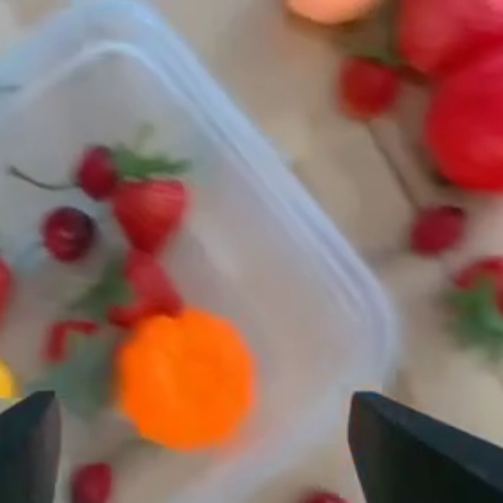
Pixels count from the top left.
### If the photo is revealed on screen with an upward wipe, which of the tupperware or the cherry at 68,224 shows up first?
the cherry

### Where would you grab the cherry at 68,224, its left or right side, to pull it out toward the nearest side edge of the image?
left

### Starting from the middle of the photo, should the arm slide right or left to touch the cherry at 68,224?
left

